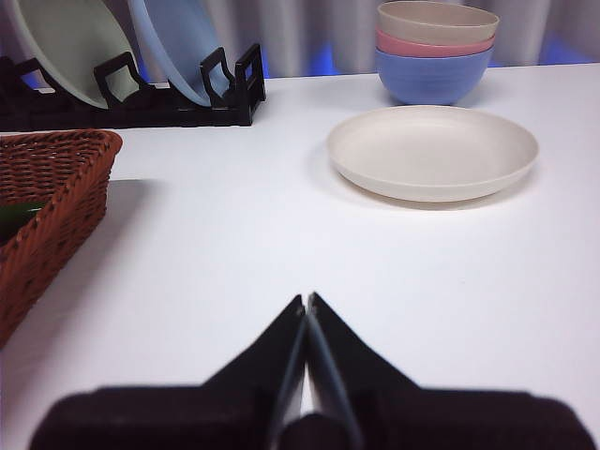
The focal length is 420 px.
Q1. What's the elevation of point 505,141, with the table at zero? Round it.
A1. around 2 cm

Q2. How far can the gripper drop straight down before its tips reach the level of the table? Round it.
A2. around 11 cm

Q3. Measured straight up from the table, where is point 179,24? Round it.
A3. around 12 cm

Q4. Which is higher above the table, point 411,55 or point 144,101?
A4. point 411,55

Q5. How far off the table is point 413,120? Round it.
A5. around 2 cm

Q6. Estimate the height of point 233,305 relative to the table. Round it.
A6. around 0 cm

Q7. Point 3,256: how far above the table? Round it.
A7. around 7 cm

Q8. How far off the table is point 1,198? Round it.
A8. around 2 cm

